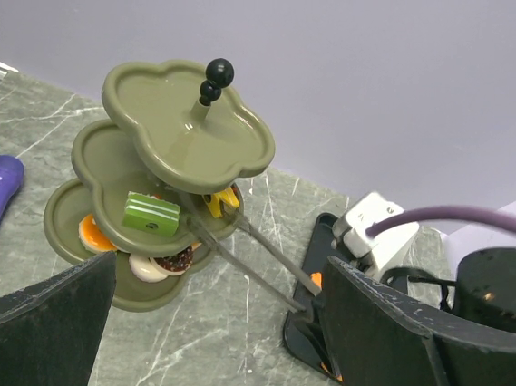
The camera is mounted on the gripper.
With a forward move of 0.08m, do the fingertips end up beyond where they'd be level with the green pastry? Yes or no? No
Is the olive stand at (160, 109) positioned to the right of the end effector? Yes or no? No
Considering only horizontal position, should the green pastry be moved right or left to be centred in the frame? Right
